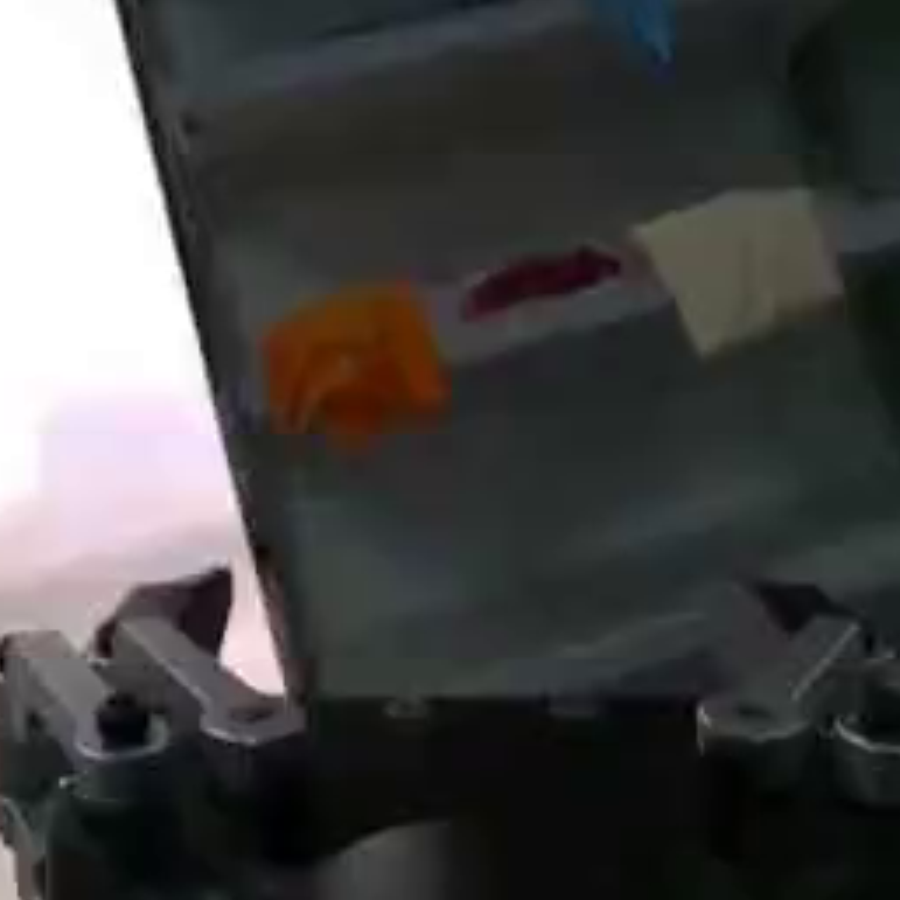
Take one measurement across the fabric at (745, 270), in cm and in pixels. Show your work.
True size ≈ 14.9 cm
Edges: (715, 201), (769, 326)
Apparent size = √((769 - 715)² + (326 - 201)²) = 136 px
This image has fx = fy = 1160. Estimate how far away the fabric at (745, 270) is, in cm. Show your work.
Depth = focal length × true size / apparent size = 1160 × 14.9 / 136 = 127.1 cm
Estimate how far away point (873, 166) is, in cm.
156.2
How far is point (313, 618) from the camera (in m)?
1.519
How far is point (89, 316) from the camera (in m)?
1.756
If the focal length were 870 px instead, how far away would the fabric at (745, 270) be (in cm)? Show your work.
Depth = focal length × true size / apparent size = 870 × 14.9 / 136 = 95.3 cm
